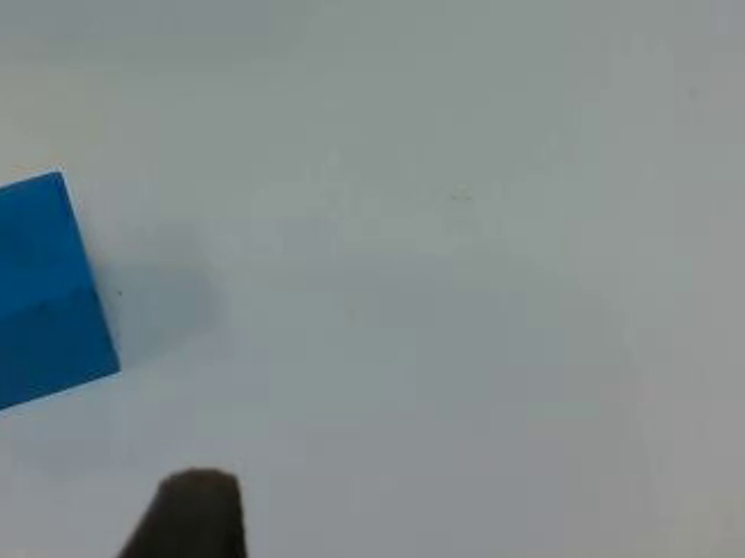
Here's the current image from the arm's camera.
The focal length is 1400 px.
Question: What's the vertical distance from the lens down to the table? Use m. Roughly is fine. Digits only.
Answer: 0.38

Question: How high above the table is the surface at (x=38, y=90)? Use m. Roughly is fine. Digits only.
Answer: 0.00

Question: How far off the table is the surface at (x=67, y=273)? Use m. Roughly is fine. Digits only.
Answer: 0.05

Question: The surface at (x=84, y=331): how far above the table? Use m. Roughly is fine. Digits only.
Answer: 0.03

